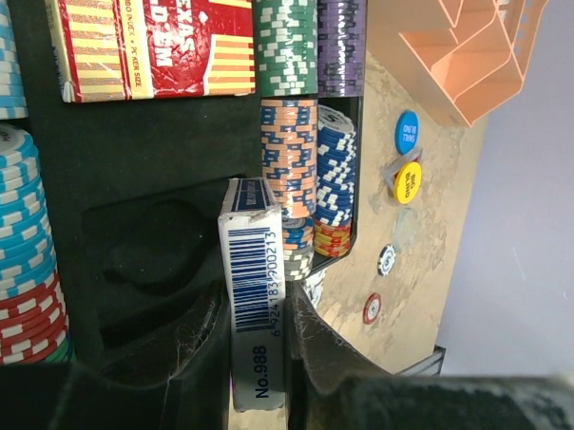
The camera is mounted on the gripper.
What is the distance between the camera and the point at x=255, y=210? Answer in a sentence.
As far as I can tell, the point at x=255, y=210 is 11.3 cm from the camera.
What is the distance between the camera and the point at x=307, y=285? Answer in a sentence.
As far as I can tell, the point at x=307, y=285 is 37.5 cm from the camera.
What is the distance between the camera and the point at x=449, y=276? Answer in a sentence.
As far as I can tell, the point at x=449, y=276 is 73.4 cm from the camera.
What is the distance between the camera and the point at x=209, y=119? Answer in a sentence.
As far as I can tell, the point at x=209, y=119 is 19.8 cm from the camera.
